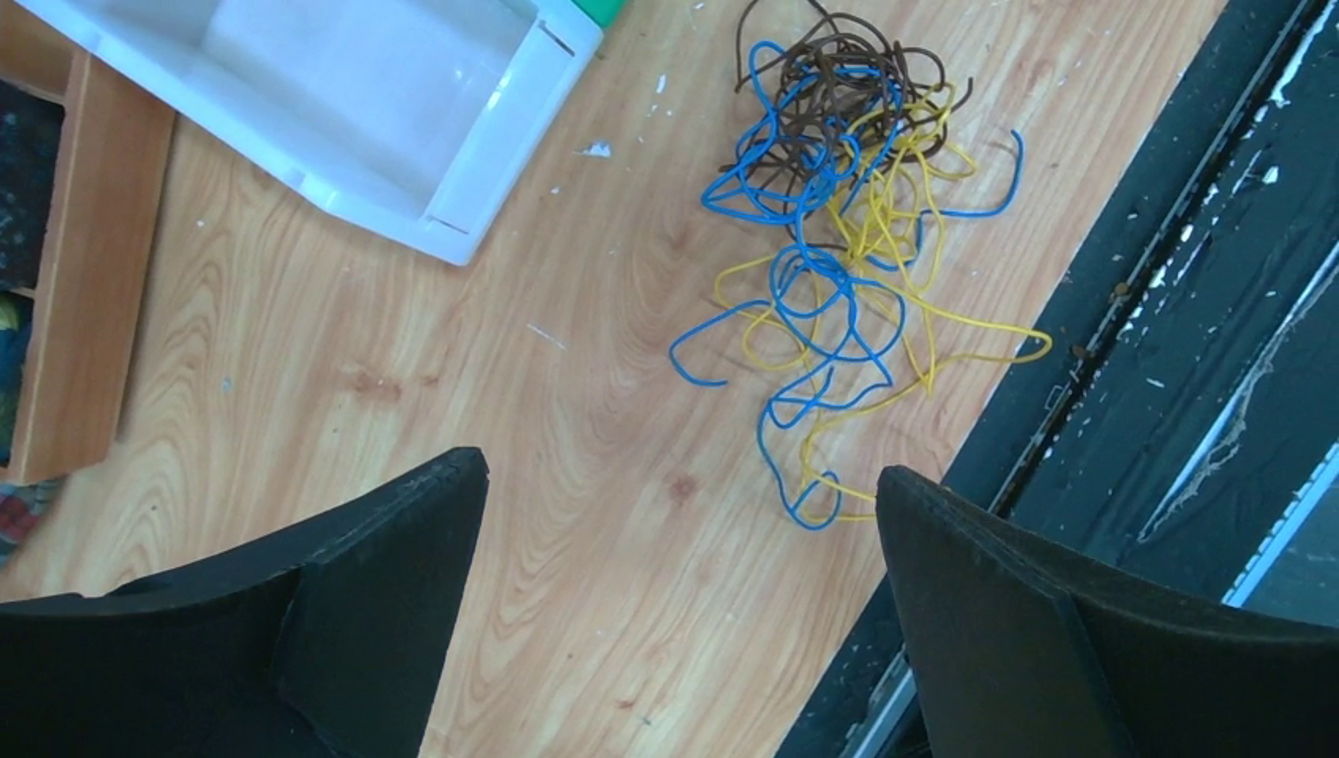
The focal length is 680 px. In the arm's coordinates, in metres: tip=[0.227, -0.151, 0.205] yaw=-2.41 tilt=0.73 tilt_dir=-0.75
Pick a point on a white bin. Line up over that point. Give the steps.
White bin: pixel (387, 98)
Where the gripper would land: (713, 365)
Gap right in the picture: about -0.158 m
Gap up in the picture: about 0.126 m
Picture right, in the arm's axes = (cos(yaw), sin(yaw)) = (cos(-2.41), sin(-2.41)) = (-0.744, -0.668)
Picture up, in the arm's axes = (-sin(yaw), cos(yaw)) = (0.668, -0.744)
Move = gap right * picture right + gap up * picture up = -0.158 * (-0.744, -0.668) + 0.126 * (0.668, -0.744) = (0.202, 0.012) m
Target = tip + move = (0.227, -0.151) + (0.202, 0.012) = (0.429, -0.139) m
Length of the move = sqrt(0.202^2 + 0.012^2) = 0.202 m
Lined up to begin with (within 0.02 m)? 0.202 >= 0.02, so no
